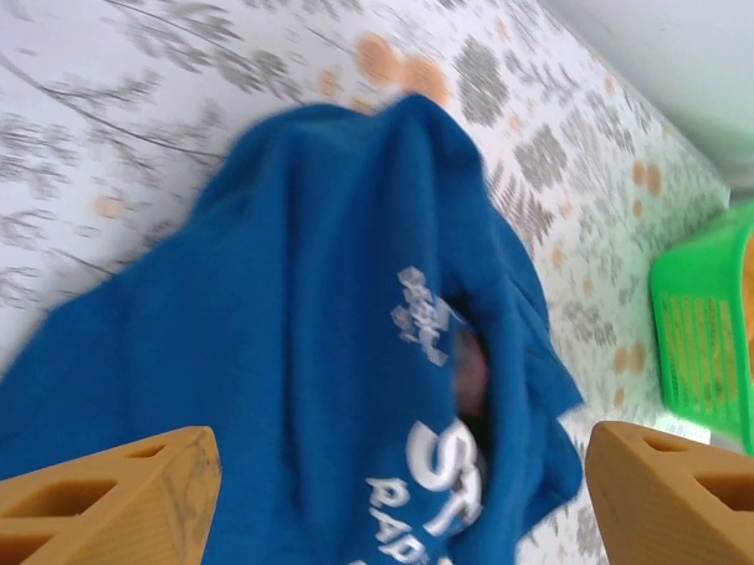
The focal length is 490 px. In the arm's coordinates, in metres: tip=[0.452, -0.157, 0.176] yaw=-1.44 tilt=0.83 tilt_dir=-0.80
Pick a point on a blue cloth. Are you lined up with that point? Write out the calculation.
Blue cloth: at (288, 325)
Where the gripper would land, going straight down: (200, 368)
Error right in the image ~ 0.029 m
Error up in the image ~ 0.014 m
Image right, in the arm's axes = (cos(yaw), sin(yaw)) = (cos(-1.44), sin(-1.44)) = (0.130, -0.991)
Image up, in the arm's axes = (-sin(yaw), cos(yaw)) = (0.991, 0.130)
Move = error right * image right + error up * image up = 0.029 * (0.130, -0.991) + 0.014 * (0.991, 0.130) = (0.018, -0.027) m
Goal = tip + move = (0.452, -0.157) + (0.018, -0.027) = (0.470, -0.184) m
Length of the move = sqrt(0.018**2 + (-0.027)**2) = 0.032 m
Lined up (within 0.02 m)? 0.032 >= 0.02, so no
